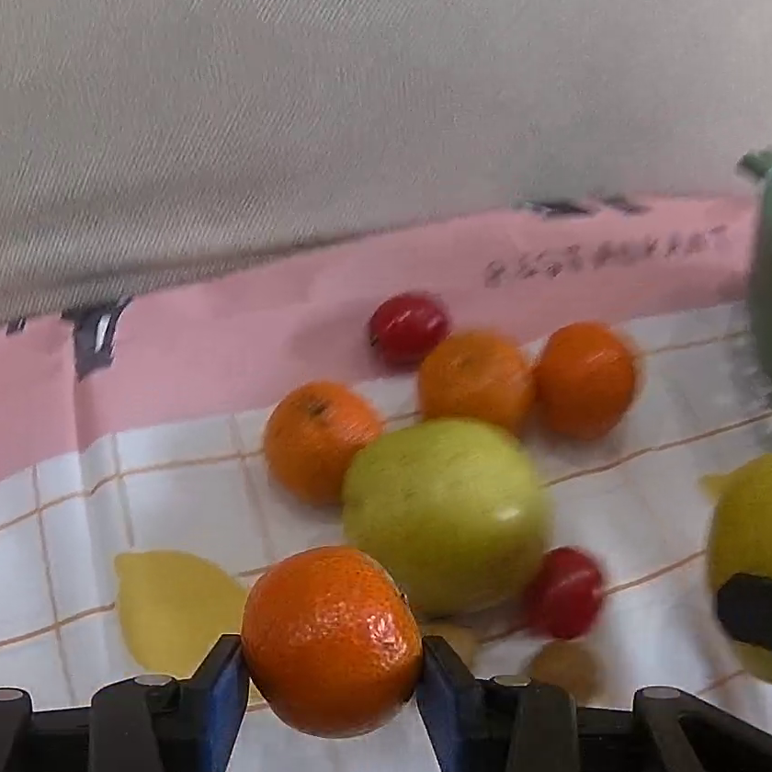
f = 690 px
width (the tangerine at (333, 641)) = 3.3 centimeters
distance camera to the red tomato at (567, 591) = 21.8 centimeters
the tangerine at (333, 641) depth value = 12.4 centimeters
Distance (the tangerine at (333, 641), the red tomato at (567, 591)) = 12.2 centimeters
